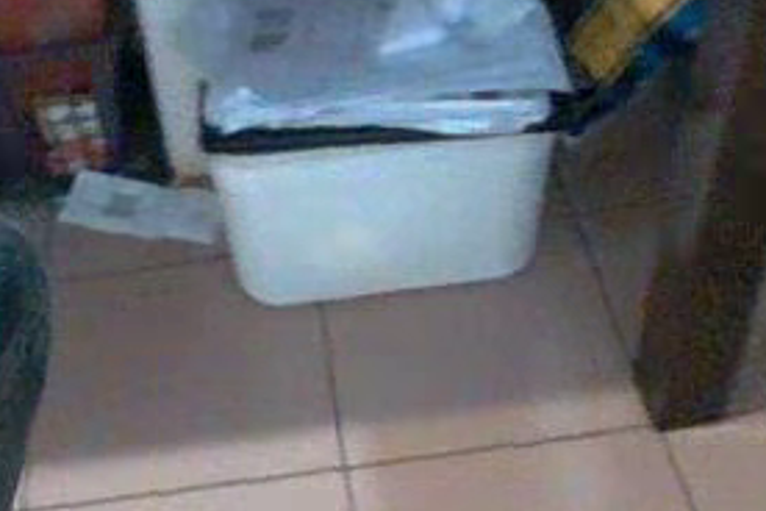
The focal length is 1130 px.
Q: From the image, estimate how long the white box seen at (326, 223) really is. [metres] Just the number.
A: 0.278
